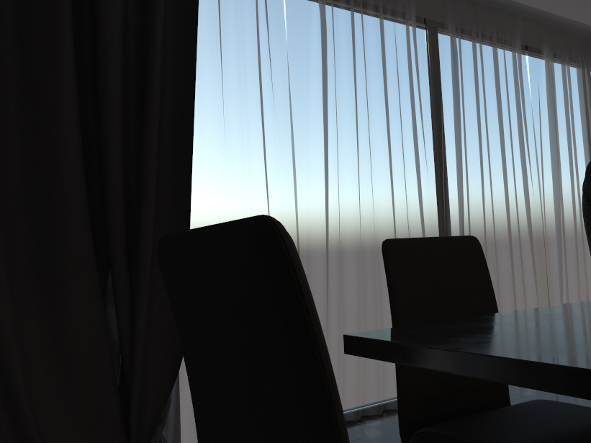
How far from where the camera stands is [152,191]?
2.85 metres

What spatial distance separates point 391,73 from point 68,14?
196 centimetres

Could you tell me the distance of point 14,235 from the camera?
263 centimetres

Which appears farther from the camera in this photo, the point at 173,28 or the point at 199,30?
the point at 199,30

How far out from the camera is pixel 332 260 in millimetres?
3583

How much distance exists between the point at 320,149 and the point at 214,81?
27.2 inches

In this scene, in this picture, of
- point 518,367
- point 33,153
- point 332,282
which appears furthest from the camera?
point 332,282

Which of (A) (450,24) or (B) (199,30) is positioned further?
(A) (450,24)

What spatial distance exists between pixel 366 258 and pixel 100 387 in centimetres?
160

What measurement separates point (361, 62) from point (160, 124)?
1390 millimetres

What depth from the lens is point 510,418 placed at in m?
1.56

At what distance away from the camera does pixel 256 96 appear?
11.0 feet

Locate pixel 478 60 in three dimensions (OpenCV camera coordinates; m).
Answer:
(1.31, -1.16, 4.38)

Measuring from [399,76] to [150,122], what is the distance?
1.78 meters

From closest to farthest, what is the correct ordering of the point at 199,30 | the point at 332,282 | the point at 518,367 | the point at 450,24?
the point at 518,367 < the point at 199,30 < the point at 332,282 < the point at 450,24

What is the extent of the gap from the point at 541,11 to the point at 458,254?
3453mm

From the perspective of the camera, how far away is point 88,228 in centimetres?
276

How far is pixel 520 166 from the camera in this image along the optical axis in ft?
14.8

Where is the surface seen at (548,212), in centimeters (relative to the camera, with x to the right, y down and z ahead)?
(195, -6, 470)

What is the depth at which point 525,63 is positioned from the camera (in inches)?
183

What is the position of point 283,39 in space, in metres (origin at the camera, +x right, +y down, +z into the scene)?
(-0.06, -1.01, 3.50)

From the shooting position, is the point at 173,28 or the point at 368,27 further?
the point at 368,27

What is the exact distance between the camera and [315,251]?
3.52m
